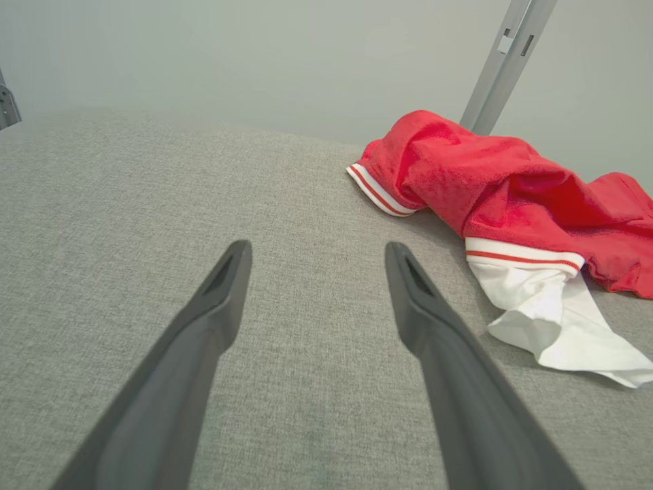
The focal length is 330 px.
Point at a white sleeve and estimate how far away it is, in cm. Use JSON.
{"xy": [550, 324], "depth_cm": 17.1}
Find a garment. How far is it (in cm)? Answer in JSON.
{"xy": [435, 172], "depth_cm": 23.5}
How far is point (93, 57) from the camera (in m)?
0.633
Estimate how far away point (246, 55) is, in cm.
61.3
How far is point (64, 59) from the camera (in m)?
0.639
